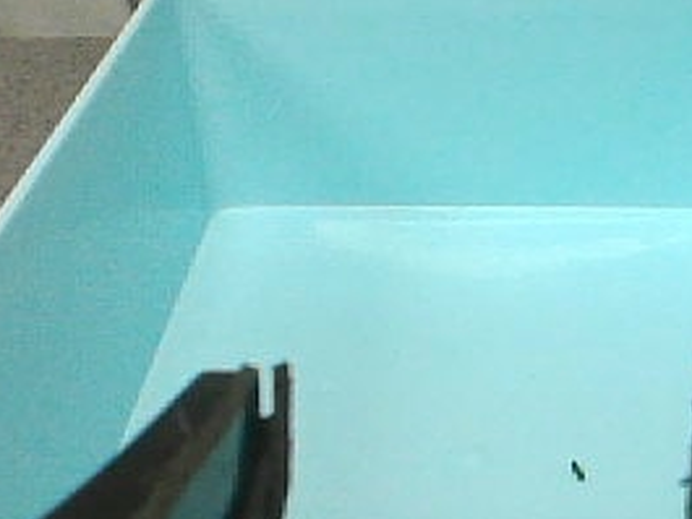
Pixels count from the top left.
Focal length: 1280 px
Point (79, 238) or point (669, 249): which one is nearer the camera?
=> point (79, 238)
Range to point (58, 236), in metres?
=> 0.361m
Between point (406, 110) and point (90, 402), what's the distance, in metres?
=> 0.175m
i need the depth for point (625, 176)
[metres]
=> 0.498m
Estimate how far from the lens point (90, 402) is. [metres]
=> 0.383m
